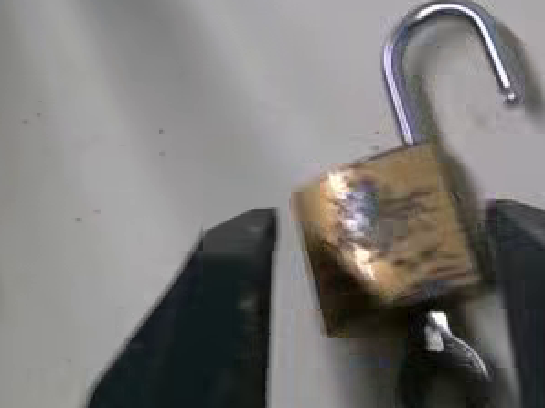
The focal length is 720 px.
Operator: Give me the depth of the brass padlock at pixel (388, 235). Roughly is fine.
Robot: Its depth is about 4in.
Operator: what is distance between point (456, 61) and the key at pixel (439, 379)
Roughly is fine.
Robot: About 2in.
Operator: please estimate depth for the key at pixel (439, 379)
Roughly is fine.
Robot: Maybe 4in.
